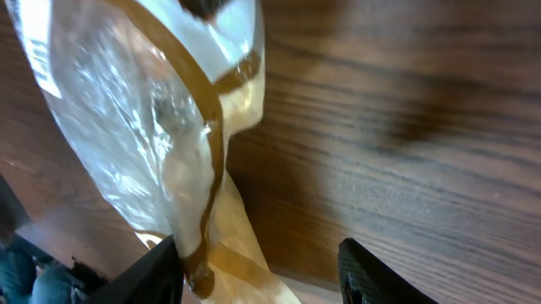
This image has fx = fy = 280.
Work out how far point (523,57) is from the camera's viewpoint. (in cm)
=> 8 cm.
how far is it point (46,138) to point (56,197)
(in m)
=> 0.11 m.
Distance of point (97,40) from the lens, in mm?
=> 69 mm.
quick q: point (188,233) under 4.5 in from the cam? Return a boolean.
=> True
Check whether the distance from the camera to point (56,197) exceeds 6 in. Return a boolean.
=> True
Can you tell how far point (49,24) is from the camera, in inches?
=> 3 in.
